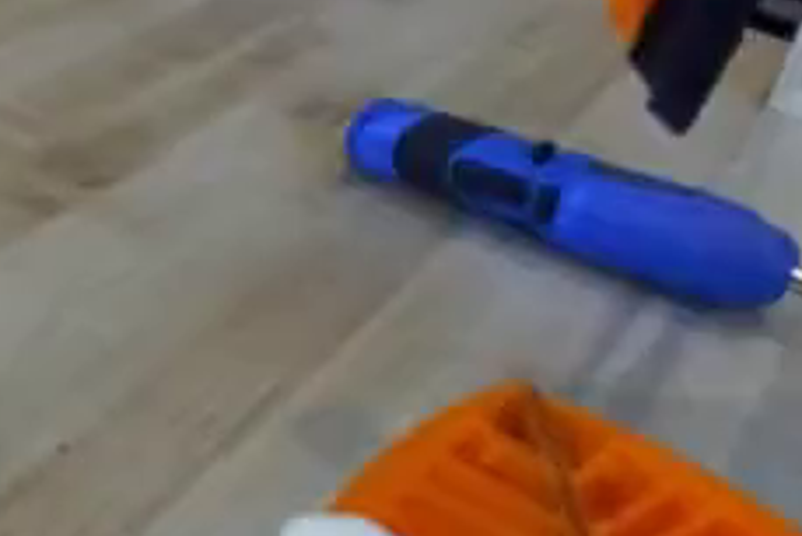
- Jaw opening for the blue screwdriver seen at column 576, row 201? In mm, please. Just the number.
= 44
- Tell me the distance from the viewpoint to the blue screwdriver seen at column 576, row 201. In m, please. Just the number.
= 0.557
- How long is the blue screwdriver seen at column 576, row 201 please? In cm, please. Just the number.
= 20.5
